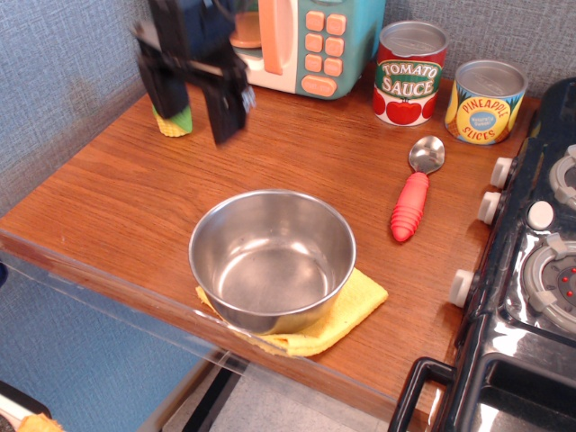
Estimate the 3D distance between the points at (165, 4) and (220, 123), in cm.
8.0
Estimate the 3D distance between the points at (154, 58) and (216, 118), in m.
0.068
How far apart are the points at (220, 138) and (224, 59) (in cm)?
5.5
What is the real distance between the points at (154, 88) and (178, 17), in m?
0.074
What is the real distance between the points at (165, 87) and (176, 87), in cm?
1.2
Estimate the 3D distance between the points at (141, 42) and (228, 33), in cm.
6.6
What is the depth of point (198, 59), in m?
0.348
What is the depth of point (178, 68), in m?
0.376
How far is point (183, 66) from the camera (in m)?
0.378
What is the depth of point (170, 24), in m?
0.337
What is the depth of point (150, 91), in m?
0.396
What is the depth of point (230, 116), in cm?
37.8
